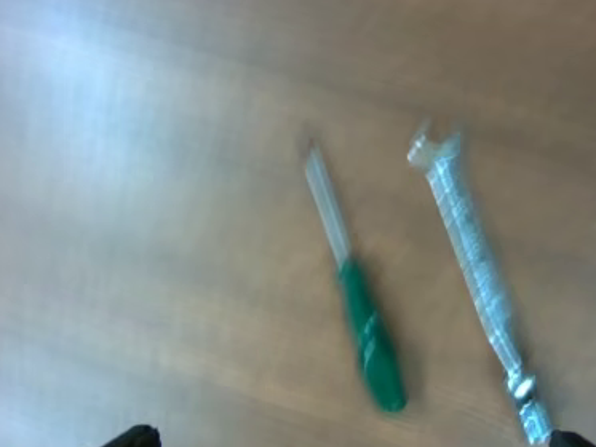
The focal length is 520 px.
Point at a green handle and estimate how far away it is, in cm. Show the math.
Pixel: (377, 355)
Edge pixels: (351, 259), (391, 411)
Span in the image = sqrt((391 - 351)^2 + (411 - 259)^2) = 157 px
Real span: about 7.5 cm
Depth = focal length * real span / span in the image = 520 * 7.5 / 157 = 24.8 cm
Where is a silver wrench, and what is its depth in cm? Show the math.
Pixel: (433, 158)
Edge pixels: (426, 121), (516, 411)
Span in the image = sqrt((516 - 426)^2 + (411 - 121)^2) = 304 px
Real span: about 14.2 cm
Depth = focal length * real span / span in the image = 520 * 14.2 / 304 = 24.3 cm
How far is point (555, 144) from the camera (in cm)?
22.9
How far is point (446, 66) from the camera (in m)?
0.23
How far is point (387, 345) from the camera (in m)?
0.25
